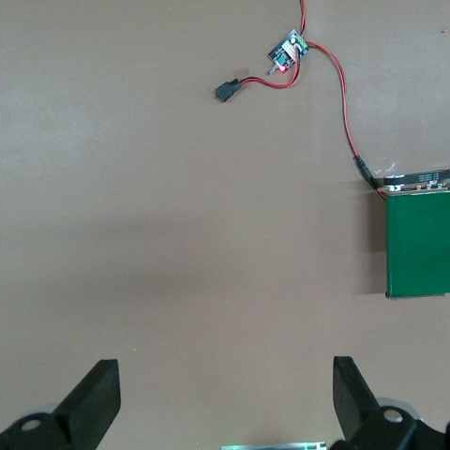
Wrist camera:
Are the gripper fingertips closer than 10 in to the black connector at column 228, row 88? Yes or no? No.
